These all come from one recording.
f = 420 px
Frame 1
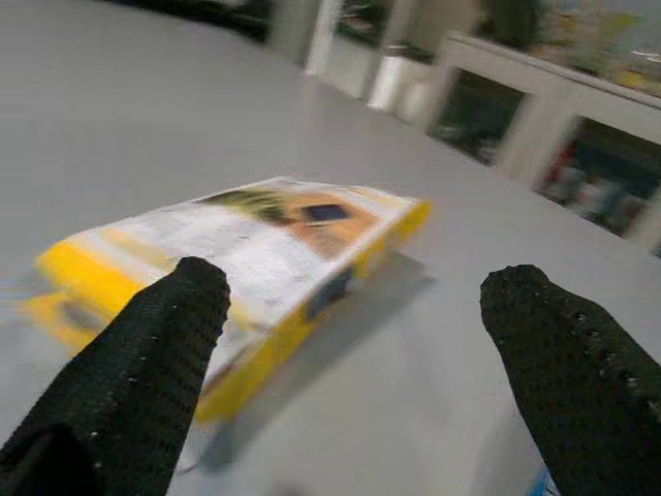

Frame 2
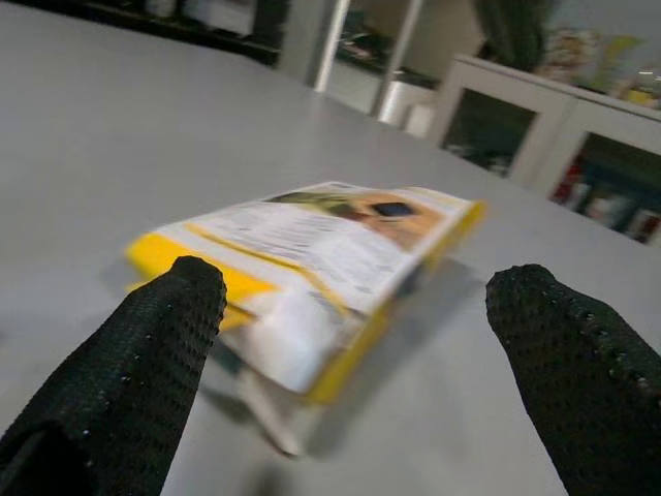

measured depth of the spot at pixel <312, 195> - 0.245 meters
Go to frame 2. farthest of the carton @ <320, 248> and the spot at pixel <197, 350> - the carton @ <320, 248>
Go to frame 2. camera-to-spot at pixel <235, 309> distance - 0.146 meters
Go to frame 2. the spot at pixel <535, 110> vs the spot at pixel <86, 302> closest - the spot at pixel <86, 302>
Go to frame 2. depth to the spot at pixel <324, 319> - 0.144 meters
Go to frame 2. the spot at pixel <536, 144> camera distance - 1.034 meters
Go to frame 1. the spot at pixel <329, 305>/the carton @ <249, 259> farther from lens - the spot at pixel <329, 305>
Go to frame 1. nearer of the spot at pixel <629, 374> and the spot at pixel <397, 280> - the spot at pixel <629, 374>
